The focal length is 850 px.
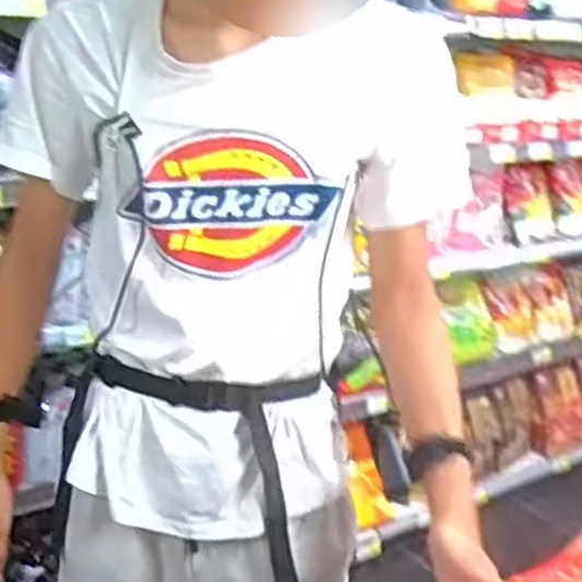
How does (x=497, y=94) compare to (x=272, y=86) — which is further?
(x=497, y=94)

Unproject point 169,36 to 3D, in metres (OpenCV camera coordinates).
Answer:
(-0.135, -0.281, 0.928)

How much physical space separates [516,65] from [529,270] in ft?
2.331

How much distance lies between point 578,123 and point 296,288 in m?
1.883

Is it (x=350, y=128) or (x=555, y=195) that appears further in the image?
(x=555, y=195)

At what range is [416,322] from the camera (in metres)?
1.043

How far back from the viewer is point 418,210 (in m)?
1.040

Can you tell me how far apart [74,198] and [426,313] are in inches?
18.17

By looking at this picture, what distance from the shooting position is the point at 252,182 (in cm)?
95.3

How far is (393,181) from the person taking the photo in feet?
3.349

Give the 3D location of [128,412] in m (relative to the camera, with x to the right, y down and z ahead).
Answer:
(-0.199, 0.150, 1.029)

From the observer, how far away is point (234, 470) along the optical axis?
102.3 cm

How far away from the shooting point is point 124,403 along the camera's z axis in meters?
1.028

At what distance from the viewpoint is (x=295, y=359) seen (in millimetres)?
1020

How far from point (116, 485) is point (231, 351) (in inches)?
9.09

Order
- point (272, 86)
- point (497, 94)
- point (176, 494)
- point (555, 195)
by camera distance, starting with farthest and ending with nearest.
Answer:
point (555, 195)
point (497, 94)
point (176, 494)
point (272, 86)

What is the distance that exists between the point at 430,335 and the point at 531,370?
1.952 m

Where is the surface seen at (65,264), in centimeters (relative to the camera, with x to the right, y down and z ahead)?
(-42.6, -4.9, 157.0)

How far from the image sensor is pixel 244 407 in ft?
3.317

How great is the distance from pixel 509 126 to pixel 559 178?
1.416 feet

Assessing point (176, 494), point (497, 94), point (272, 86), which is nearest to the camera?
point (272, 86)

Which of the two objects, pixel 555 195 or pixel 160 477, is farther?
pixel 555 195

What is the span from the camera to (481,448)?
288.2 centimetres
